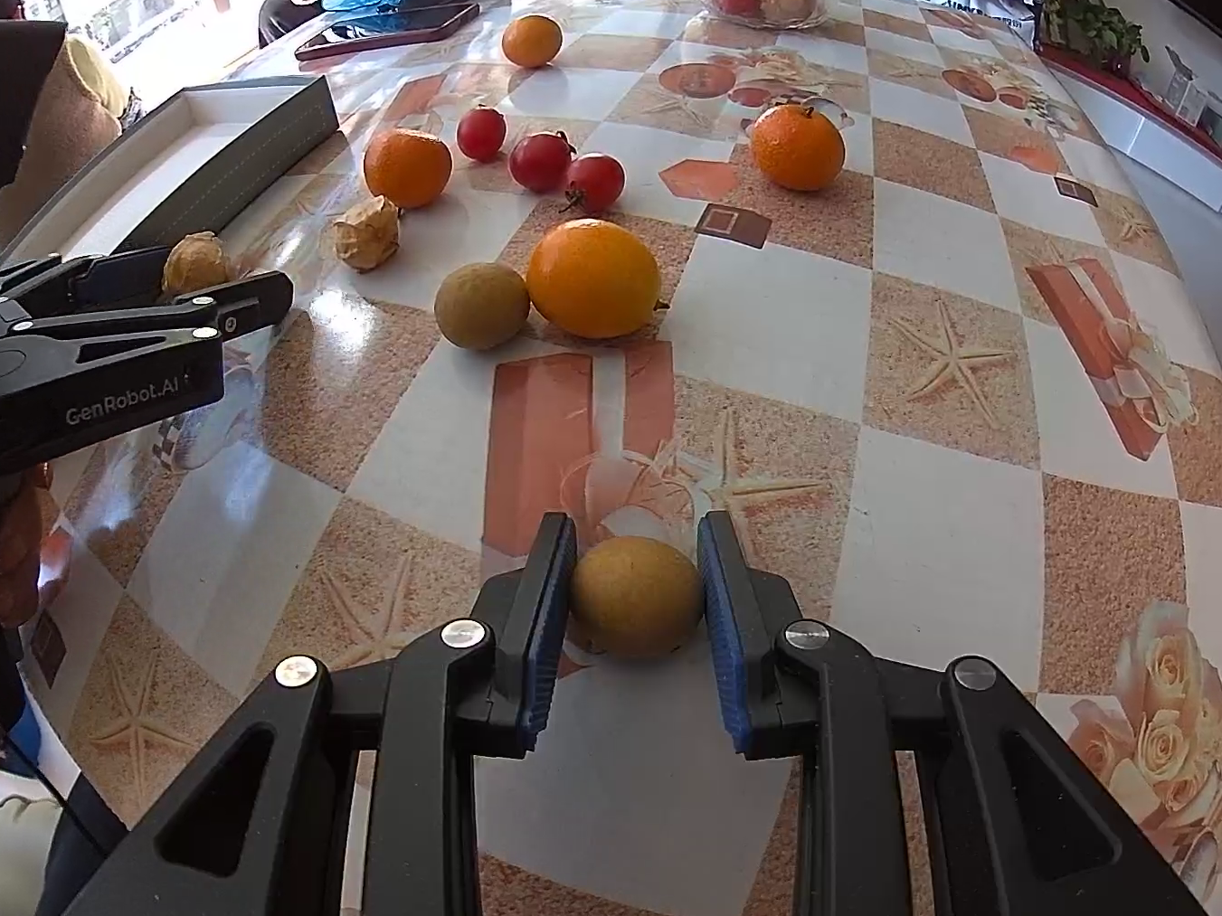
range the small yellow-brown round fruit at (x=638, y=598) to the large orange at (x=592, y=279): 3.2 inches
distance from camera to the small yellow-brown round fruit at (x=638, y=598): 3.8 inches
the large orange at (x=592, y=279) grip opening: 1.4 inches
